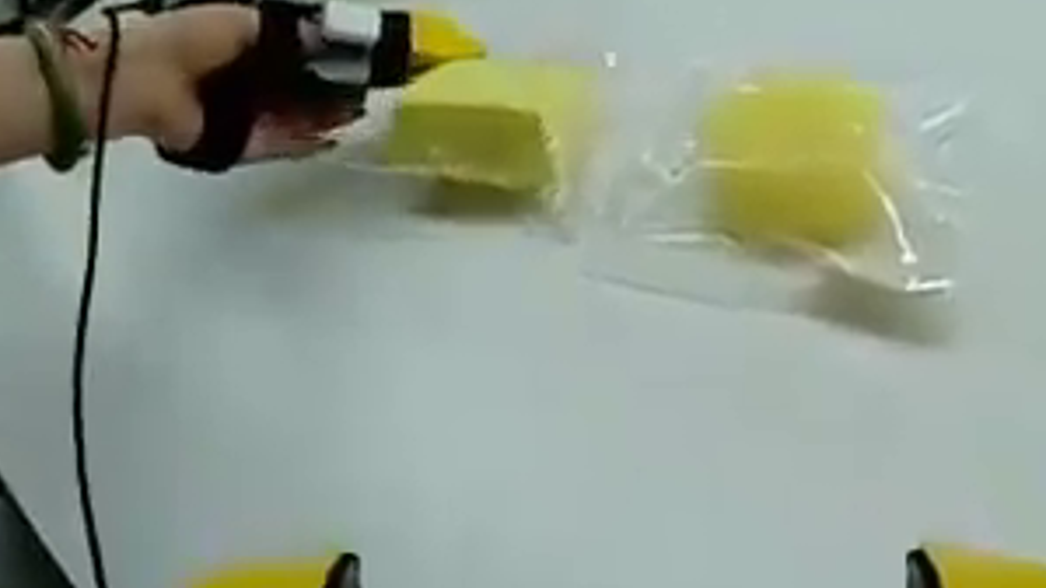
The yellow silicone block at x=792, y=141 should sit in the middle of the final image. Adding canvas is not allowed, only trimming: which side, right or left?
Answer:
left
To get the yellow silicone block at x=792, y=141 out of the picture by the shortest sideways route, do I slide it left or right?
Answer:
right
